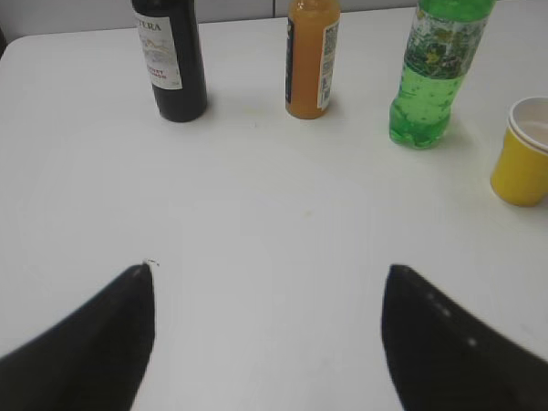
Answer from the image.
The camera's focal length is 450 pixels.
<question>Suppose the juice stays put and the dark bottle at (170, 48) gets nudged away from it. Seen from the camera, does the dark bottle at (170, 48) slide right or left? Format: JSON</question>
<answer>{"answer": "left"}</answer>
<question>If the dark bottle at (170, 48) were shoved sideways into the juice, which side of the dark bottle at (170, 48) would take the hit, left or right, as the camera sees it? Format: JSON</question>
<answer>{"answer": "right"}</answer>
